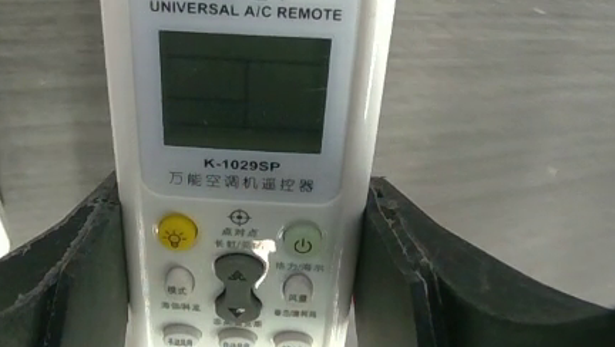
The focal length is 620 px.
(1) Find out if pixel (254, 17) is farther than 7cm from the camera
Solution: yes
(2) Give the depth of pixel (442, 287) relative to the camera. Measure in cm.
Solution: 8.5cm
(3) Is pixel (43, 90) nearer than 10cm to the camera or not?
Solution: no
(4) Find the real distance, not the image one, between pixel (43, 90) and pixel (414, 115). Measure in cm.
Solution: 14.6cm
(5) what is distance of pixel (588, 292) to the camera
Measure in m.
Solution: 0.397m
